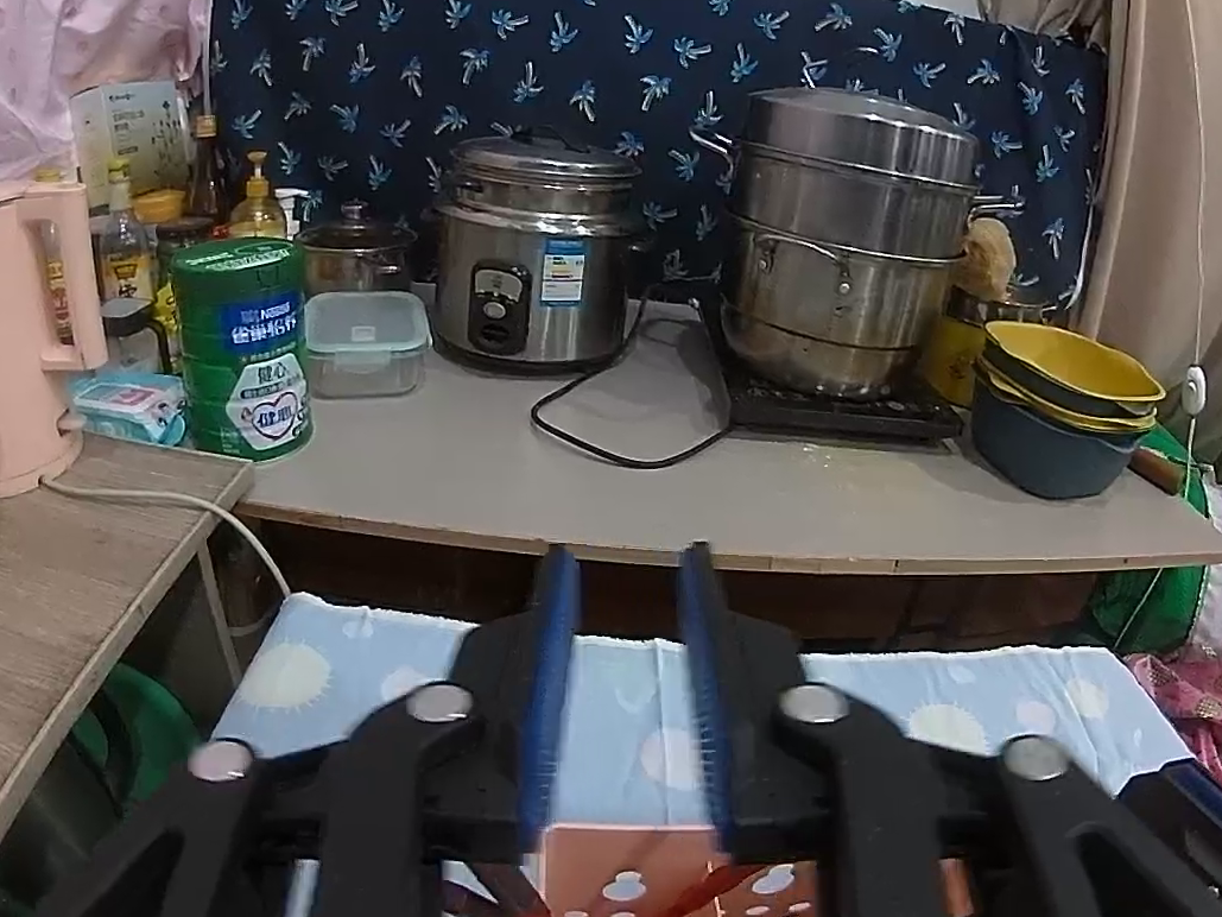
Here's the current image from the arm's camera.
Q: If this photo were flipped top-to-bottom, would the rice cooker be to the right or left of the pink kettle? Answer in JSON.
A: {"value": "right"}
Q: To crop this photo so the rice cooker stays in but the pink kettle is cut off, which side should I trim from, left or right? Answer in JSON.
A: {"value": "left"}
